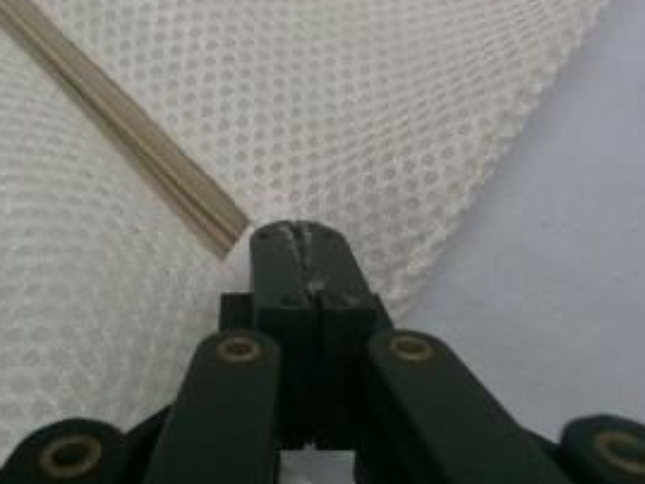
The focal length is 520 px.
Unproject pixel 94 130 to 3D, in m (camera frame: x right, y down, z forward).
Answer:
(-0.049, -0.024, 0.108)

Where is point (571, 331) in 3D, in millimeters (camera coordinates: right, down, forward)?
(50, 18, 110)

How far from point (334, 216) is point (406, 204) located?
0.044 feet

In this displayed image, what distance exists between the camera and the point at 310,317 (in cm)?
7.2

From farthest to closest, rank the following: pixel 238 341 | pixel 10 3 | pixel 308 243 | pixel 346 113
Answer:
pixel 10 3 → pixel 346 113 → pixel 308 243 → pixel 238 341

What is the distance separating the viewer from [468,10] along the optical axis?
0.12 meters

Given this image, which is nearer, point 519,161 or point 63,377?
point 63,377

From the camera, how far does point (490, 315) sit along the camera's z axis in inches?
4.36

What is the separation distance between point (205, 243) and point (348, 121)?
0.127 ft

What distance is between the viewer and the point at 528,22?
0.12 metres

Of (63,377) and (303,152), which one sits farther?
(303,152)

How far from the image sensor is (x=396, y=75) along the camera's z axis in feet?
0.37

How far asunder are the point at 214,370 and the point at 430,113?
7.1 cm

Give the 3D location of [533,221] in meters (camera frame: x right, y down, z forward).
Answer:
(0.045, -0.004, 0.119)

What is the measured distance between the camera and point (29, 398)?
79 mm

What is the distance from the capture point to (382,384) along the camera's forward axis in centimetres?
6.3

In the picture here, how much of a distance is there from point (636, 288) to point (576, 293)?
1.2cm

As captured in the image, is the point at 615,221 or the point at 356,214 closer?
the point at 356,214

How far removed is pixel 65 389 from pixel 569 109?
0.405 feet

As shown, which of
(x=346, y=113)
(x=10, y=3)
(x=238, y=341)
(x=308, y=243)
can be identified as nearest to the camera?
(x=238, y=341)

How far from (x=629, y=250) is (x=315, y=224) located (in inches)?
2.74

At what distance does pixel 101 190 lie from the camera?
0.321 feet

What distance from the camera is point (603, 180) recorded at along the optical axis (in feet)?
0.40
